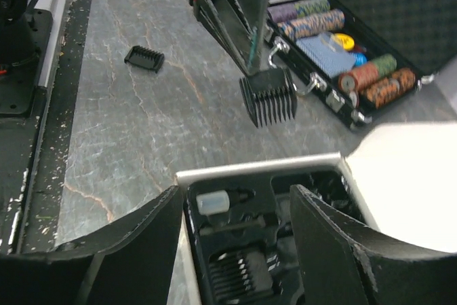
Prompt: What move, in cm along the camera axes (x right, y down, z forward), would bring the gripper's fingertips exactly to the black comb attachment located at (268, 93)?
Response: (2.9, -7.6, 11.9)

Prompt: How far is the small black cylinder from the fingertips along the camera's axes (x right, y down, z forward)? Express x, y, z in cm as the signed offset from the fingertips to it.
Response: (-26.8, -14.6, 18.2)

